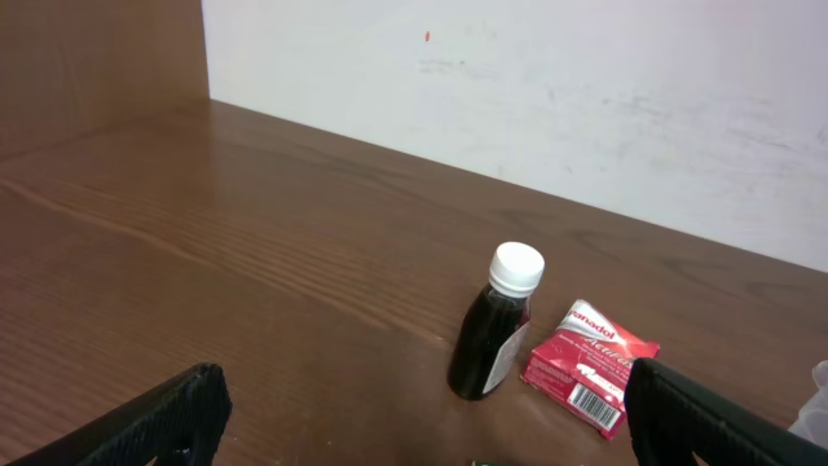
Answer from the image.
Question: Teleop here, how wide is the white cap so I can set the jaws? (Unit: cm)
Answer: 2.8

Question: How far from the camera would you say the white cap is? (Unit: cm)
Answer: 23.9

